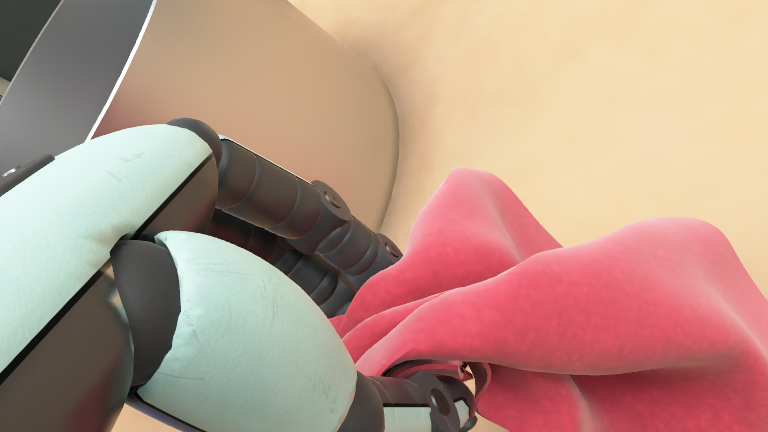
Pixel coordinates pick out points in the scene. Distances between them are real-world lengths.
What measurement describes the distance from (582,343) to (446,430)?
38mm

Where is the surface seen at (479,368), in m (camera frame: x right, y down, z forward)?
(0.022, 0.035, 0.142)

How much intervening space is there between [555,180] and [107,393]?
10.47 inches

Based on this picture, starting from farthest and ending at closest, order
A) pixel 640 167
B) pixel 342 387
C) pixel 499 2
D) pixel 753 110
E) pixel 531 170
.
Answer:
pixel 499 2, pixel 531 170, pixel 640 167, pixel 753 110, pixel 342 387

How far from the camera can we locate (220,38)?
302 millimetres

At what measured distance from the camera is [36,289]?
0.205 ft

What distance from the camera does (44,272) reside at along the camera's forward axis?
6.4 cm

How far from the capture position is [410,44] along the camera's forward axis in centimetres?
43.1

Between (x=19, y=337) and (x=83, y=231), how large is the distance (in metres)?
0.017

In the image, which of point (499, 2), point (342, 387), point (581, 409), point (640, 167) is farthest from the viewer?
point (499, 2)

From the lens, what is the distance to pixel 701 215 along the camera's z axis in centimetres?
24.7

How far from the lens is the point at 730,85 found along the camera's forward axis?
10.26 inches

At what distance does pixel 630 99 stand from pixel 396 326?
210mm

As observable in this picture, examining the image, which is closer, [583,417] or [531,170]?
[583,417]

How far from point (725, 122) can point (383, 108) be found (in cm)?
20.4

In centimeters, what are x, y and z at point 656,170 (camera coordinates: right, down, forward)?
(11.9, -2.0, 26.8)

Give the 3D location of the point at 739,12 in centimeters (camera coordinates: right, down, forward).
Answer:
(15.7, -9.0, 27.1)

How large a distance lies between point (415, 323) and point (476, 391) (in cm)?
2.9

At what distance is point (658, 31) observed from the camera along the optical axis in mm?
296

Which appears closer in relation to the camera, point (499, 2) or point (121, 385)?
point (121, 385)

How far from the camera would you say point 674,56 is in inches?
11.20

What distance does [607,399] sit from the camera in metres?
0.167

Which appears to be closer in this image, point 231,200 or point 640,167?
point 231,200
